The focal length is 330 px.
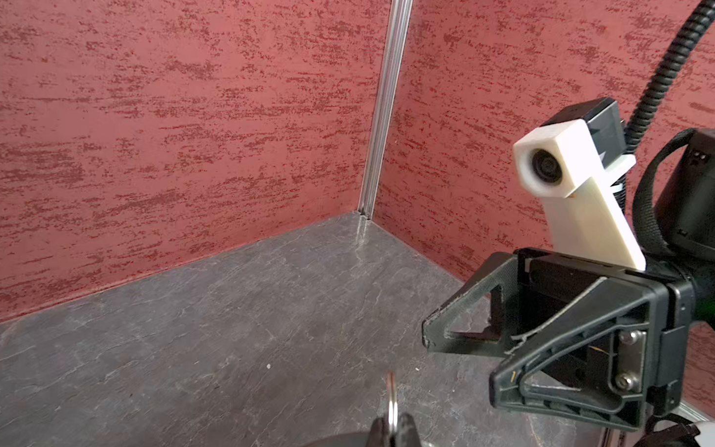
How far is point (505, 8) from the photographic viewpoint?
2.082 ft

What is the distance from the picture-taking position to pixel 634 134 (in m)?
0.165

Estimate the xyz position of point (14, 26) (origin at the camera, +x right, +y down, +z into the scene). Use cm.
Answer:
(-37.1, -19.8, 41.8)

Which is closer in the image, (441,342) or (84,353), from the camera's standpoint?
(441,342)

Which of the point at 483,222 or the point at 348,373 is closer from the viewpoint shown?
the point at 348,373

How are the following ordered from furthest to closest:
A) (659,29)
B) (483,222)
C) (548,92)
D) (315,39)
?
(483,222) > (315,39) > (548,92) > (659,29)

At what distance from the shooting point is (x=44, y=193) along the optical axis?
1.633 feet

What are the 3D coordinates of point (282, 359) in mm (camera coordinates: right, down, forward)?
(-112, 196, 513)

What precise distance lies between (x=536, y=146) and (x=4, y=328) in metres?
0.685

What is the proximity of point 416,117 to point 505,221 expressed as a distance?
323mm

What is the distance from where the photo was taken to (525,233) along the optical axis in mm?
695

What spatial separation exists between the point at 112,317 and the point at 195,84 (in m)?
0.358

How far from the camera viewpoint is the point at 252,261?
702mm

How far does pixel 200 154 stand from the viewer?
616 millimetres

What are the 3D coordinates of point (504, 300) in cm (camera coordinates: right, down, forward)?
(9.5, 4.6, 20.2)

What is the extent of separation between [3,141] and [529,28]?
79.9 cm

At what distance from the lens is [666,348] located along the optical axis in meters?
0.136

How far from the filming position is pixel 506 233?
727mm

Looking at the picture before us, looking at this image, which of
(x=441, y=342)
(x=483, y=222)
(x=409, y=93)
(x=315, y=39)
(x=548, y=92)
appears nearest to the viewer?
(x=441, y=342)

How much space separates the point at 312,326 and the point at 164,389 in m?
0.218

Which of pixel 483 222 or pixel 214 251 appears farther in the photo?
pixel 483 222

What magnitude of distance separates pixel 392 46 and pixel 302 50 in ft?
0.814

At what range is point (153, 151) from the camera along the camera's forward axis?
1.854 feet
